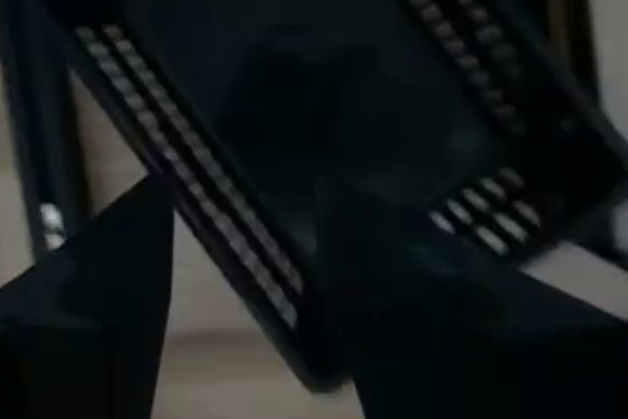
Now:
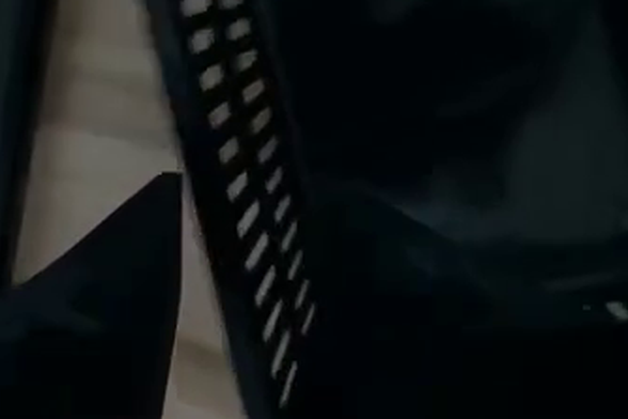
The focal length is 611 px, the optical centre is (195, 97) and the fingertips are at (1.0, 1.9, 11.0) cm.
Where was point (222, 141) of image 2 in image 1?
[202, 202]
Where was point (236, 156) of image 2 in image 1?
[217, 209]
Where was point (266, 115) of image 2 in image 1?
[228, 182]
